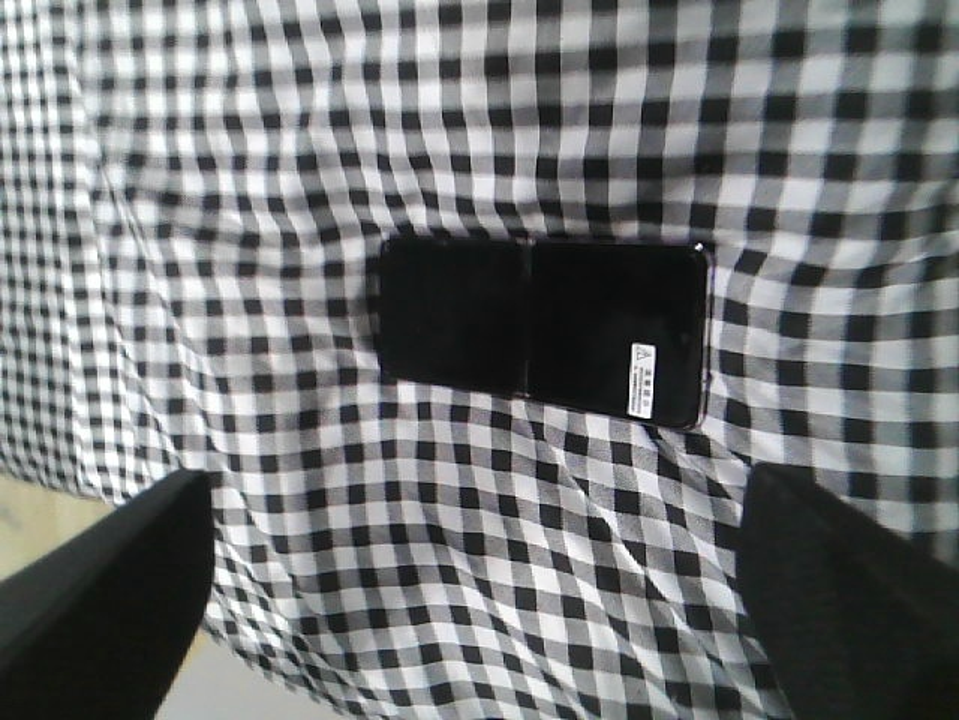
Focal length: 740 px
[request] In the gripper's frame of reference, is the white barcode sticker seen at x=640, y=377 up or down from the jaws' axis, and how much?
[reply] Down: 55 millimetres.
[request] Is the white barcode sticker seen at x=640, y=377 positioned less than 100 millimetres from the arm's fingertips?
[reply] No.
